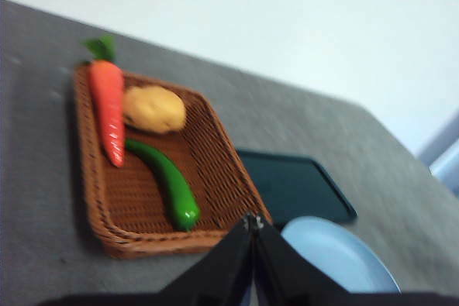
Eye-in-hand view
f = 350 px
(1) Is the gripper to the left of the pepper located at column 166, row 186 in the image? (Y/N)
Solution: N
(2) Estimate the distance between the camera and the pepper located at column 166, row 186. No need to be exact.
Solution: 40 cm
